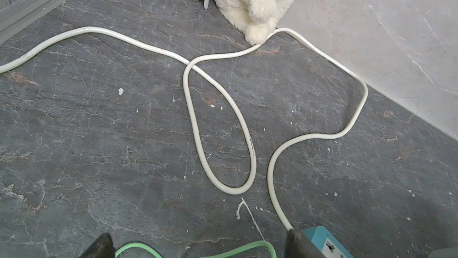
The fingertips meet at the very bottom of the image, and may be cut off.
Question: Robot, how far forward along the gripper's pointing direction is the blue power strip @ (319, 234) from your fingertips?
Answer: 12 cm

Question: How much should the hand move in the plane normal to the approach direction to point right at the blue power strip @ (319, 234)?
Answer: 13 cm to the right, then 15 cm down

